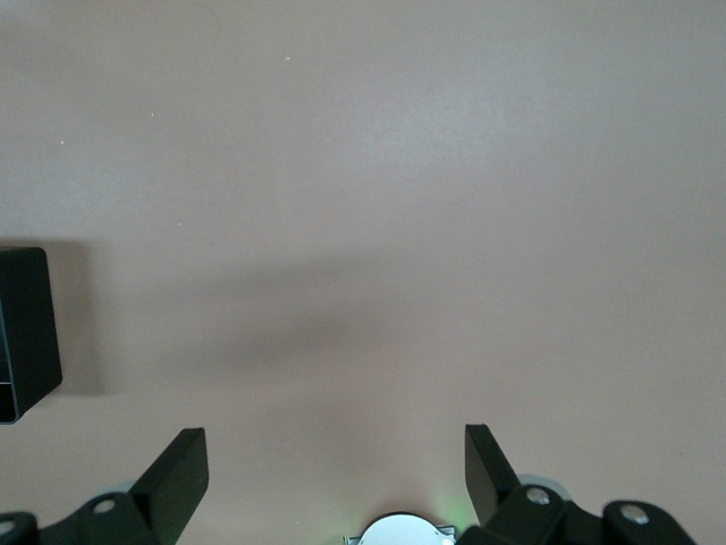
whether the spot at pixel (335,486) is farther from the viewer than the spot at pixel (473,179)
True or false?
true
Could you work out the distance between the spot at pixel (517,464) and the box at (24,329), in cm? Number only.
76.4
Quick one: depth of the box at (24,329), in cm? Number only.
60.7
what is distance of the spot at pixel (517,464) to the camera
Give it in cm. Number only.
70.5
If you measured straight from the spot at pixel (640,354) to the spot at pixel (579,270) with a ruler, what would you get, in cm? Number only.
16.7
